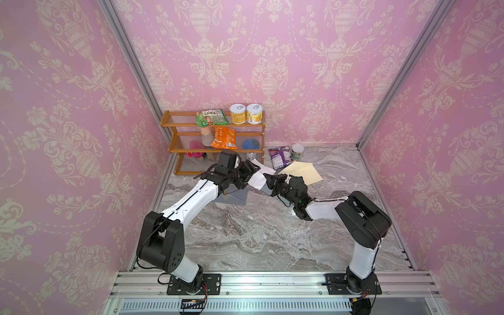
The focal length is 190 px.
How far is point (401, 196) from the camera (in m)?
0.933
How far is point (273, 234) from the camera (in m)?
0.877
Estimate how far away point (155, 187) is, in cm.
107.6
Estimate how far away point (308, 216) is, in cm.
70.9
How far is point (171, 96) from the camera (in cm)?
100.2
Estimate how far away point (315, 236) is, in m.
0.874
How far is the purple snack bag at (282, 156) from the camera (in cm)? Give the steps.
Edge pixels: (271, 159), (292, 154)
Actual span ~ 12.6 cm
Span in the image = sqrt((292 - 271)**2 + (159 - 154)**2) = 22 px
Depth = focal length * actual span / span in the image = 190 * 12.6 / 22 = 108.8 cm
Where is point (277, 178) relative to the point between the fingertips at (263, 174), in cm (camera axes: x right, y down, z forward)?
5.2, 1.1, -9.1
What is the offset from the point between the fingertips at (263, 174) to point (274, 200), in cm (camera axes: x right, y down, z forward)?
5.8, 13.8, 9.3
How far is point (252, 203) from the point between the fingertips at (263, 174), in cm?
17.9
